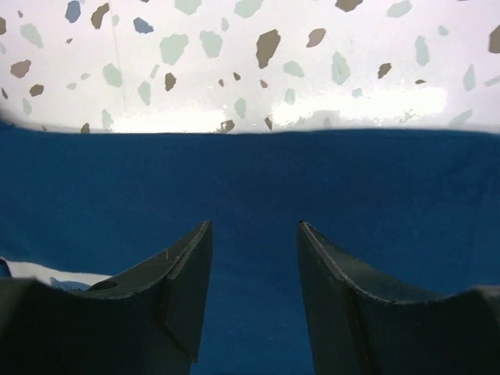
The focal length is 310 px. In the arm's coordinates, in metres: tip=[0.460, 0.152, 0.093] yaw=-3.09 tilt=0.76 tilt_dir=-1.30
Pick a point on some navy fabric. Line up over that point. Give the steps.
Navy fabric: at (407, 199)
Going straight down, the gripper lands at: (276, 201)
Gap right in the picture ~ 0.090 m
Gap up in the picture ~ 0.004 m
Picture right, in the arm's axes = (cos(yaw), sin(yaw)) = (cos(-3.09), sin(-3.09)) = (-0.999, -0.052)
Picture up, in the arm's axes = (-sin(yaw), cos(yaw)) = (0.052, -0.999)
Move = gap right * picture right + gap up * picture up = 0.090 * (-0.999, -0.052) + 0.004 * (0.052, -0.999) = (-0.090, -0.009) m
New position = tip + move = (0.460, 0.152) + (-0.090, -0.009) = (0.370, 0.143) m
Distance to move = sqrt((-0.090)**2 + (-0.009)**2) = 0.090 m
Lined up before moving (within 0.02 m)? 0.090 >= 0.02, so no
